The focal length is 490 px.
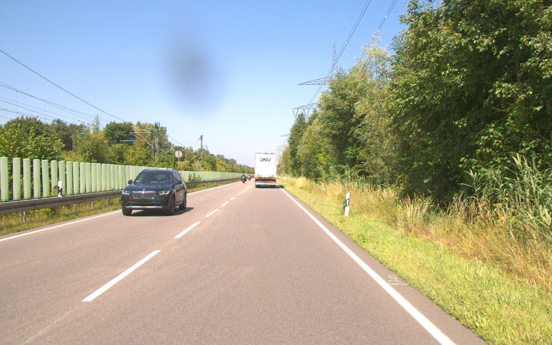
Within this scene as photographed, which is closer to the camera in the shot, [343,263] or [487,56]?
[343,263]

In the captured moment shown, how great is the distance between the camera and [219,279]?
7.21 meters

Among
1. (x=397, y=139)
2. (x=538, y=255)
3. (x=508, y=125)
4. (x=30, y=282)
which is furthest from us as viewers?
(x=397, y=139)

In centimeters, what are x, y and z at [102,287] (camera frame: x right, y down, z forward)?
(-237, 149, 673)

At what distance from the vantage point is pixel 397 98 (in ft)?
57.0

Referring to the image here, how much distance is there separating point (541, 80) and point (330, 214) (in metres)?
8.73

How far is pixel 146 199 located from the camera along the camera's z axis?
745 inches

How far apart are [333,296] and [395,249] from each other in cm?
335

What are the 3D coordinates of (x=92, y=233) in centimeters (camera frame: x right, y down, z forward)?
(-476, 150, 1281)

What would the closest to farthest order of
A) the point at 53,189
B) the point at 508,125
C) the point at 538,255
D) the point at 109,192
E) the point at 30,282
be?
1. the point at 30,282
2. the point at 538,255
3. the point at 508,125
4. the point at 53,189
5. the point at 109,192

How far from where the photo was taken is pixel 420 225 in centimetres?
1308

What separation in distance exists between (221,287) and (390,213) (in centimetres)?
1059

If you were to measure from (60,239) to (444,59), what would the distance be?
1111cm

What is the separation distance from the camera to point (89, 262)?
28.0 ft

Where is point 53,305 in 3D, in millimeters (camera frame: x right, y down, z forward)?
(-2601, 1481, 5789)

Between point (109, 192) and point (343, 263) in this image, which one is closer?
point (343, 263)

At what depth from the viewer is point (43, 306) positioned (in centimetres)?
574

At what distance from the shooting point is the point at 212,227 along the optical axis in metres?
14.2

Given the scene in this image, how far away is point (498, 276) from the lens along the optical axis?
268 inches

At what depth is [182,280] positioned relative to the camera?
23.4 ft

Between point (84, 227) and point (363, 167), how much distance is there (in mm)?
23095

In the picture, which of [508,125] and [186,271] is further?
[508,125]

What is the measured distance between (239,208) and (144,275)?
1469 centimetres
